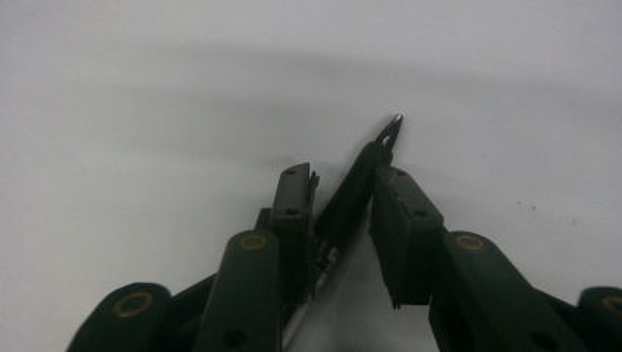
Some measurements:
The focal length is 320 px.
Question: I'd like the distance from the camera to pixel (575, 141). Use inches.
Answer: 4.7 inches from the camera.

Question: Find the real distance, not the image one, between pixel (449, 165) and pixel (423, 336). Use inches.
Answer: About 2.4 inches.

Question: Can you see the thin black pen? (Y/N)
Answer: Y

